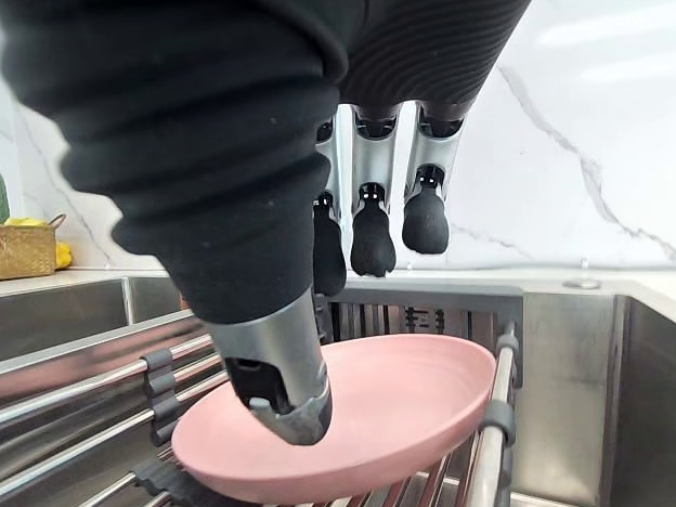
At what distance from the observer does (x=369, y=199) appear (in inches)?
6.52

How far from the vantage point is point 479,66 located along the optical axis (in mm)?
78

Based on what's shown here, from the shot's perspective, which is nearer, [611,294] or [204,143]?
[204,143]

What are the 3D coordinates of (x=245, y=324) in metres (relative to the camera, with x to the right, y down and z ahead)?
(-0.019, 0.015, 0.066)

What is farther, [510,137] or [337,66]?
[510,137]

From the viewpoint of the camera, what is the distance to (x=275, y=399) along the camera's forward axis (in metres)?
0.077

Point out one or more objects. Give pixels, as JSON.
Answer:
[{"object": "dish", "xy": [369, 408]}]

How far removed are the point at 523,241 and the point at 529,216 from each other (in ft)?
0.099

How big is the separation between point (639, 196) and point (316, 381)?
439mm

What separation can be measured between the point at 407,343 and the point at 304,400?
187 mm

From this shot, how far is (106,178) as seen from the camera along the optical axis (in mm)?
53

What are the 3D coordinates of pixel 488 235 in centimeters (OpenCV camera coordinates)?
(18.9, -2.2, 42.1)

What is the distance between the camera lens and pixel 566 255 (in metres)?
0.386

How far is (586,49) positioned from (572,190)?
0.157 metres

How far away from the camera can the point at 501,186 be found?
416mm

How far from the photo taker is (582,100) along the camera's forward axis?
383 mm

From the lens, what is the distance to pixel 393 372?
9.45 inches

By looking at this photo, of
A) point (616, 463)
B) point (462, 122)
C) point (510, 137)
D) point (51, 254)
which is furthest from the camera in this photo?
point (51, 254)
